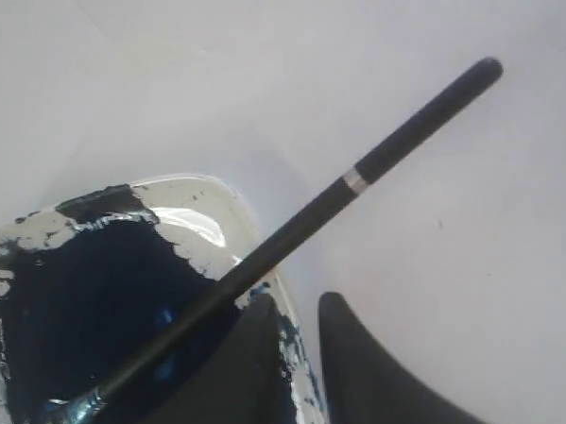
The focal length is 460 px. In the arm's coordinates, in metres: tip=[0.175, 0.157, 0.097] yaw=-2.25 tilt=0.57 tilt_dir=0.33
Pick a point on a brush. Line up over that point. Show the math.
Brush: at (65, 423)
Going straight down, the gripper lands at: (388, 273)
Offset right in the picture ~ -0.161 m
Offset up in the picture ~ -0.092 m
Picture right, in the arm's axes = (cos(yaw), sin(yaw)) = (cos(-2.25), sin(-2.25)) = (-0.628, -0.778)
Picture up, in the arm's axes = (-sin(yaw), cos(yaw)) = (0.778, -0.628)
Move = offset right * picture right + offset up * picture up = -0.161 * (-0.628, -0.778) + (-0.092) * (0.778, -0.628) = (0.030, 0.183) m
Goal = tip + move = (0.175, 0.157) + (0.030, 0.183) = (0.205, 0.340) m
Distance to move = sqrt(0.030**2 + 0.183**2) = 0.185 m
Lined up before the move (within 0.02 m)? 0.185 >= 0.02, so no
